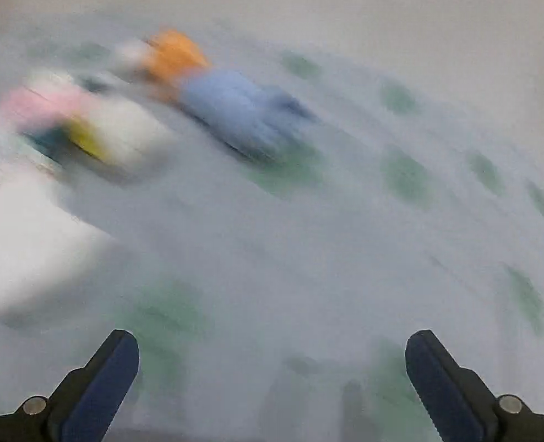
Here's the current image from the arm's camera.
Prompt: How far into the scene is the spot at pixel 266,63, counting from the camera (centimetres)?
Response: Close to 35.7 centimetres.

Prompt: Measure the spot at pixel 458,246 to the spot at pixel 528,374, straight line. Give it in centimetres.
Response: Looks like 10.7 centimetres.

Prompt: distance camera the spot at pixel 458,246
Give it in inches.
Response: 8.7 inches, roughly.

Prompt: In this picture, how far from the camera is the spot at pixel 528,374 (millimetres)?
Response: Close to 156 millimetres.

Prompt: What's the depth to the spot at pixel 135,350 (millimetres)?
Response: Maybe 108 millimetres.

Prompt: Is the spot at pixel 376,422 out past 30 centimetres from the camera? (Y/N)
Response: N.

